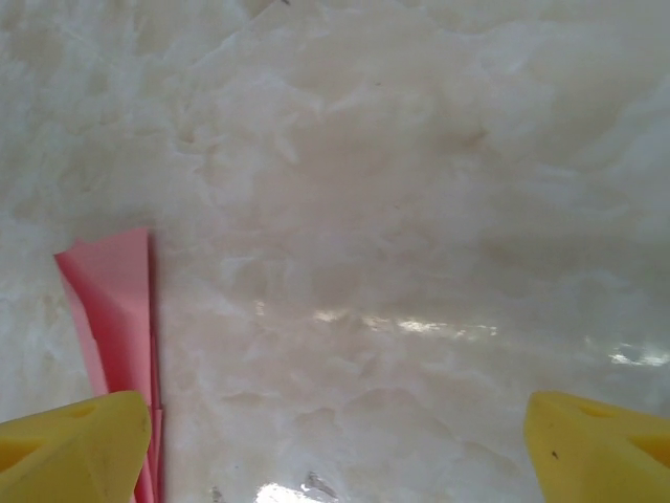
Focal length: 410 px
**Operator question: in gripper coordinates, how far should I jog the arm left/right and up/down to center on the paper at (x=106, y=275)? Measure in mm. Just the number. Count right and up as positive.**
-130, -38

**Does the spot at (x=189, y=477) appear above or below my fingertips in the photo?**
below

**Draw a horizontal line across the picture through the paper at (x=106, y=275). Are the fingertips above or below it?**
below

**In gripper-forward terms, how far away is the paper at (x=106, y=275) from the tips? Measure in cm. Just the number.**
13.6

